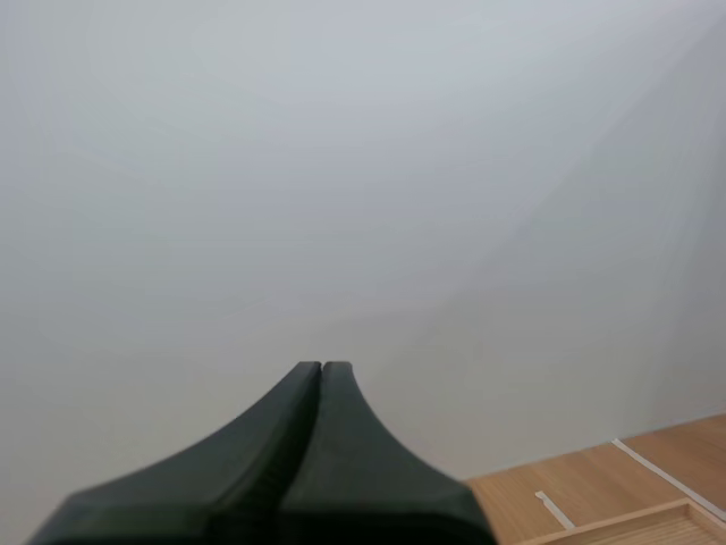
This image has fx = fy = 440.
Comparing how far the spot at pixel x=495, y=363 and the spot at pixel x=175, y=387 are from the camera, the nearer is the spot at pixel x=175, y=387.
The depth at the spot at pixel x=708, y=262 is 63.3 cm.
The distance from the camera to the spot at pixel x=388, y=385 comes out to 55.8 cm.
